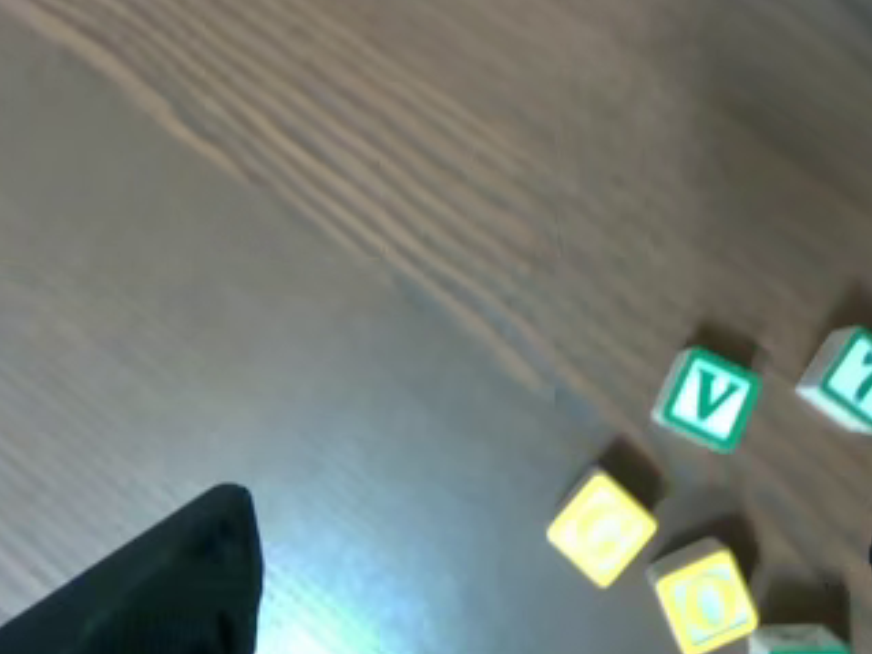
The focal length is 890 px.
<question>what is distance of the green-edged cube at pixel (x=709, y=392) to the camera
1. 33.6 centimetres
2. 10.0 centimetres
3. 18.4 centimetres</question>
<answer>1</answer>
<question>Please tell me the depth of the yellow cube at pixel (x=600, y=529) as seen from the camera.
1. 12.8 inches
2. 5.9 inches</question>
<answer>1</answer>
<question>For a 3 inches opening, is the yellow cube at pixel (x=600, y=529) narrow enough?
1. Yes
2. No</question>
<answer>1</answer>
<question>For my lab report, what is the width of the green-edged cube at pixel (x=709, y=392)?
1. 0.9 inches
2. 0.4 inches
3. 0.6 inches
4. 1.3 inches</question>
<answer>4</answer>
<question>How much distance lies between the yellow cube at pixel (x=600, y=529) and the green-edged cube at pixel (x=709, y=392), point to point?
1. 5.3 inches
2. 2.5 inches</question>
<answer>2</answer>
